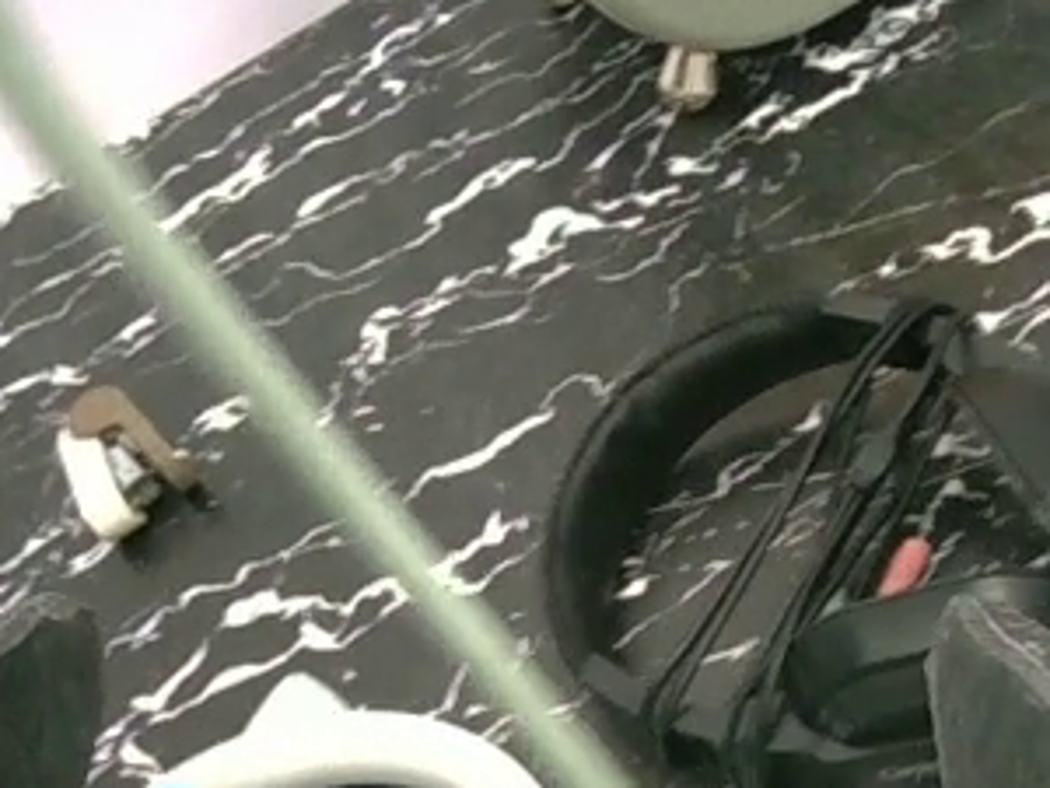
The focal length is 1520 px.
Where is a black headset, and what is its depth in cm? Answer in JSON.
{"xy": [817, 733], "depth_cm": 38.9}
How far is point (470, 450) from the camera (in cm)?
55.9
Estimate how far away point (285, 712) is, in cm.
49.9
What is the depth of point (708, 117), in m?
0.634
